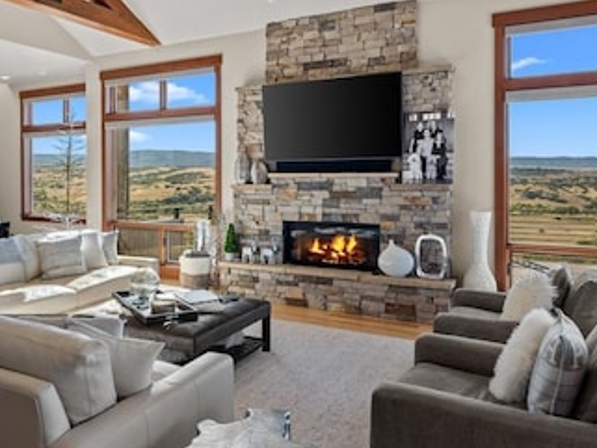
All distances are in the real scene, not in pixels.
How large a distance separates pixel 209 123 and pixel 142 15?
5.28 ft

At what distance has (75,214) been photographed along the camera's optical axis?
8530 mm

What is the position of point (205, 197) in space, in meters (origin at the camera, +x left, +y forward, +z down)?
(1.30, 7.34, -0.37)

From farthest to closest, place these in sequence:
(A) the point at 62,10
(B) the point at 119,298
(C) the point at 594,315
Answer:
(A) the point at 62,10 > (B) the point at 119,298 > (C) the point at 594,315

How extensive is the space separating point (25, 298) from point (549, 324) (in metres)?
3.79

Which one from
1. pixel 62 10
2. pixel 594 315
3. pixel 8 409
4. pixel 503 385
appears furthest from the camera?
pixel 62 10

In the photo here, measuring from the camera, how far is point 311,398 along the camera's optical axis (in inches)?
143

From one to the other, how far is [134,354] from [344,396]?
193 centimetres

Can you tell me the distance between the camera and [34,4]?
5.12m

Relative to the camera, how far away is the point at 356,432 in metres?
3.21

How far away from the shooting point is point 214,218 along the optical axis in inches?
279

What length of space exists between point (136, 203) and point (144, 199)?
0.15 m

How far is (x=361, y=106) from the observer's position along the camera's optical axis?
19.4 feet

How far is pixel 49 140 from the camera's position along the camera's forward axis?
8837mm

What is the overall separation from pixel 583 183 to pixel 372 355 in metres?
2.68

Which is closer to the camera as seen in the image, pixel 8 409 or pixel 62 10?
pixel 8 409

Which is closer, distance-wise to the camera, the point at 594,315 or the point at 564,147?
the point at 594,315

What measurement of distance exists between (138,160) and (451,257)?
4.50 m

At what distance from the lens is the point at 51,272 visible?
5.10m

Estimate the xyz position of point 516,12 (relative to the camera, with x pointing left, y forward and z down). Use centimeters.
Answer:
(-202, 543, -203)

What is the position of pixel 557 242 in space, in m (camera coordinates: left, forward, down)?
(-2.39, 5.61, 0.15)

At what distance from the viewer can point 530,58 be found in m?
5.54

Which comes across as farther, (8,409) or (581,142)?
(581,142)
